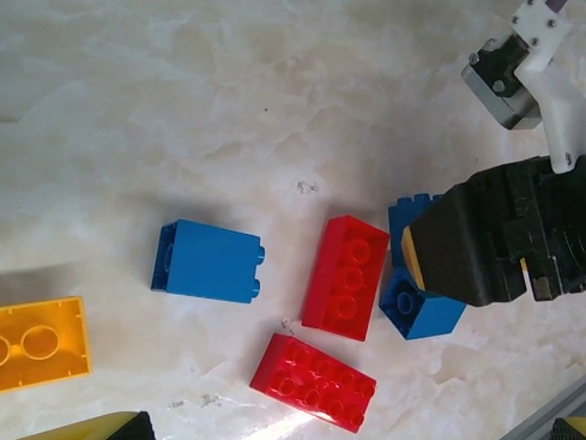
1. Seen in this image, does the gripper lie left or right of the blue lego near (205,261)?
right
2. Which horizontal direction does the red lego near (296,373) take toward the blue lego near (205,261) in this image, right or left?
left
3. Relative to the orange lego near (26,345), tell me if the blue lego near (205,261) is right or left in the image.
right
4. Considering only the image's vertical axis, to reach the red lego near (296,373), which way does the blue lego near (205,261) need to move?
down
